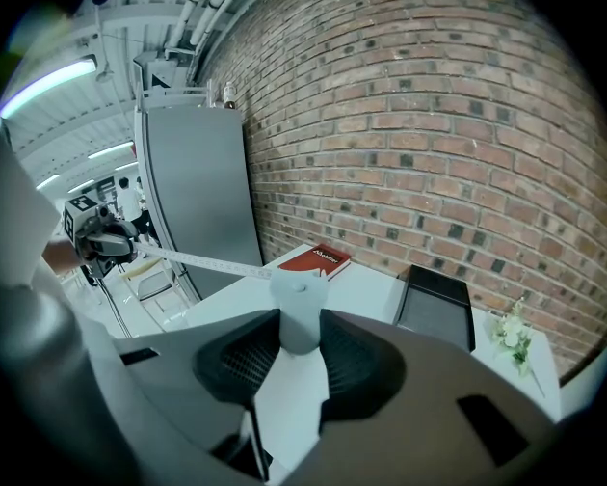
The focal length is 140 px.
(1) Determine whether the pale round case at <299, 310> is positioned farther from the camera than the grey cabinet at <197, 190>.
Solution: no
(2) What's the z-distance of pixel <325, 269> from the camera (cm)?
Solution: About 51.4 cm.
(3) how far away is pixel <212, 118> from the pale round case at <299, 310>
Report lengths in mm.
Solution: Straight line: 928 mm.
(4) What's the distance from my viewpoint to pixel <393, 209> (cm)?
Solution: I'd estimate 42.2 cm.
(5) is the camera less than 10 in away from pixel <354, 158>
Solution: no
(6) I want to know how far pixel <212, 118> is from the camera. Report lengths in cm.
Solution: It's about 52.9 cm away.
